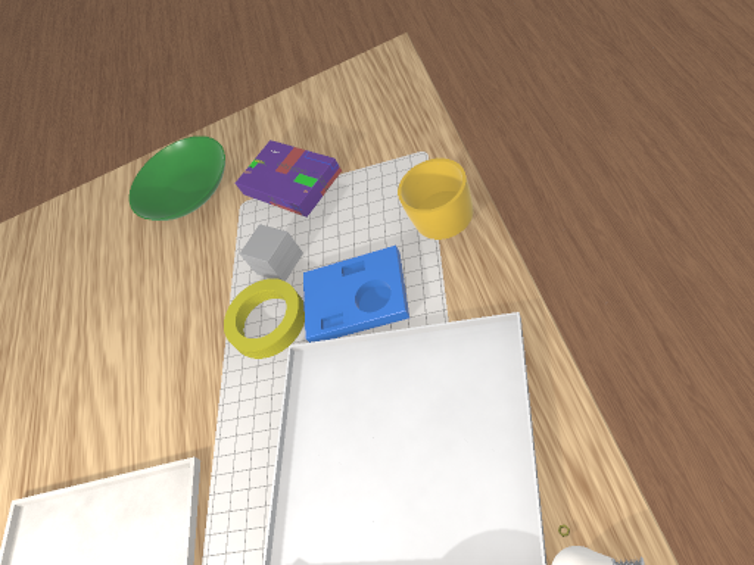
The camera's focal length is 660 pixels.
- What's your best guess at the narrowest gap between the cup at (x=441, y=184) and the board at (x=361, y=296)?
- 3.7cm
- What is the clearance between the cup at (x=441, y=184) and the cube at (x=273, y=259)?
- 16.4cm
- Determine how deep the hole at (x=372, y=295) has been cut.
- 1.6cm
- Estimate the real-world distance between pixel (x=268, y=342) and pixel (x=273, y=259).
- 11.8cm
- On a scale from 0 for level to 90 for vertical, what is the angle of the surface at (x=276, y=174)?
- 0 degrees
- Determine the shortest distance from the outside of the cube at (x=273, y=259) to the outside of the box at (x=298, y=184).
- 5.9cm
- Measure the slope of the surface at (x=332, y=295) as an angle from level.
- 0 degrees
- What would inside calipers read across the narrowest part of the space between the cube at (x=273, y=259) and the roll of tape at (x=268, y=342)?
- 0.8cm
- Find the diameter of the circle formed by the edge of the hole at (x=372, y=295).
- 4.9cm
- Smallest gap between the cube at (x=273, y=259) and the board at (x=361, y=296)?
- 3.3cm
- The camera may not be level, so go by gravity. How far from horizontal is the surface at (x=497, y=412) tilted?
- 0 degrees
